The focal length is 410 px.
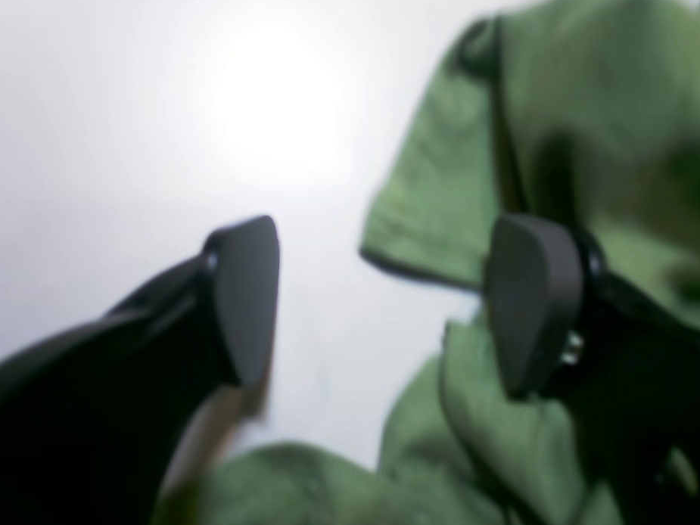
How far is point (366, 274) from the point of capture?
0.399 ft

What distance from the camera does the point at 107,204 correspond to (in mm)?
117

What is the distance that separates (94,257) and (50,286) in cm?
1.3

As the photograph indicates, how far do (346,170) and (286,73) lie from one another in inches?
1.33

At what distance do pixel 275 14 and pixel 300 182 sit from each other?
5.2 cm

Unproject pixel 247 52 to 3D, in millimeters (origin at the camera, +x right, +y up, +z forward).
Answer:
(-29, 62, 124)

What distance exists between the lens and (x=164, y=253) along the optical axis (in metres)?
0.117

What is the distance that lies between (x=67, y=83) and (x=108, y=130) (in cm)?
1.7

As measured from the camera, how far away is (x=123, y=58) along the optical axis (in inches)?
4.80

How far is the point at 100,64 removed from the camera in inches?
4.77

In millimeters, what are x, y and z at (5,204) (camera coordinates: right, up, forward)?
(-89, 15, 115)

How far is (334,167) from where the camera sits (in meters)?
0.122

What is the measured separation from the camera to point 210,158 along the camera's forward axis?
0.120 metres

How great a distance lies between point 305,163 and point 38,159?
0.229 ft

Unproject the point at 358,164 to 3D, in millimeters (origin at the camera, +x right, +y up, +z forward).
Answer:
(3, 29, 123)

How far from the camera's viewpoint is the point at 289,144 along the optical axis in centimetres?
12.2

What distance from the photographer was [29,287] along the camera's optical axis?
0.113 m
